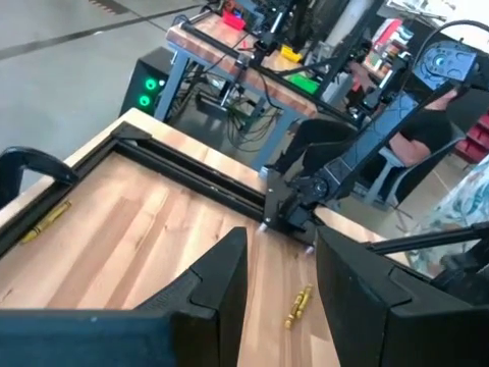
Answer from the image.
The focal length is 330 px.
Question: hmm, the yellow crayon seen at x=62, y=208... left of my hand or right?
Answer: left

Question: Along the line the hand is pointing, how far ahead of the fingertips does the yellow crayon seen at x=62, y=208 lie? [meters]
Answer: 0.309

